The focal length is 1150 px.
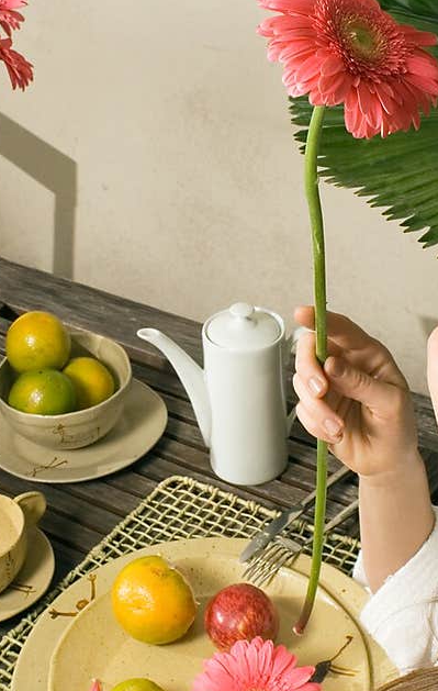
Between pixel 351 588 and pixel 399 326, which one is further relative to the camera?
pixel 399 326

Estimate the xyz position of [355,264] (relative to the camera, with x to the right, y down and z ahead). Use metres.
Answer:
(0.24, -0.14, 2.00)

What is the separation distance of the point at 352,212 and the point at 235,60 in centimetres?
32

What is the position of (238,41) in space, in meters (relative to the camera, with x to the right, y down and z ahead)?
(0.03, -0.50, 1.92)

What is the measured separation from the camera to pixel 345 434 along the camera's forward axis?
114 centimetres

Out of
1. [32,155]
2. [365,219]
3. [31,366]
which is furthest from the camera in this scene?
[32,155]

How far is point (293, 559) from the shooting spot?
1.20 m

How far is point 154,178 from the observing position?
2.14 m

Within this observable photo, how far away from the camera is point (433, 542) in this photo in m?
1.14

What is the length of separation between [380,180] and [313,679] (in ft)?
1.69

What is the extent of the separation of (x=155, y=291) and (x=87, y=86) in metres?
0.41

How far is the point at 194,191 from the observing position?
2109mm

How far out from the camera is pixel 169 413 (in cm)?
149

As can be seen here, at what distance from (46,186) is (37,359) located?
37.3 inches

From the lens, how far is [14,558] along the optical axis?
1179mm

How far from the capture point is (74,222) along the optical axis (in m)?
2.31

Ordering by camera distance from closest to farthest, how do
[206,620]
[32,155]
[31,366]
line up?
[206,620] → [31,366] → [32,155]

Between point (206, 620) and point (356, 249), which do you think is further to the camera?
point (356, 249)

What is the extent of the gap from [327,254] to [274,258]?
0.35 ft

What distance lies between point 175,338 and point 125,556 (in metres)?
0.47

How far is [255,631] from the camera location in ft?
3.56

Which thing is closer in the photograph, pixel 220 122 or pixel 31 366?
pixel 31 366

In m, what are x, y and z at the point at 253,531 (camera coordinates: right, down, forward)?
(0.04, 0.21, 1.28)
